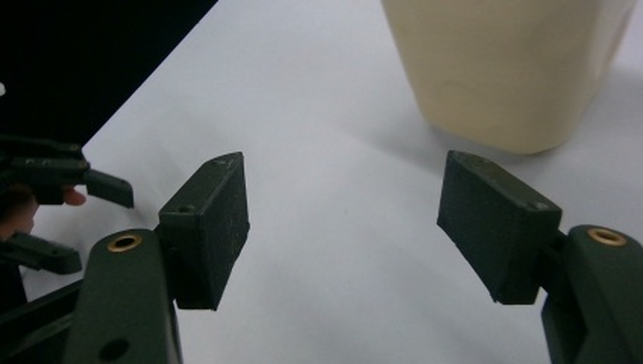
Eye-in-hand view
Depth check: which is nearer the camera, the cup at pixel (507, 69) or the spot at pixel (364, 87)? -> the cup at pixel (507, 69)
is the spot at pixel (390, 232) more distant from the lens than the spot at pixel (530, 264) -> yes
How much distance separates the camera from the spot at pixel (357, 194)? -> 216 mm
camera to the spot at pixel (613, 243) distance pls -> 66 mm
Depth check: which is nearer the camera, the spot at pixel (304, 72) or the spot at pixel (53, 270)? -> the spot at pixel (53, 270)
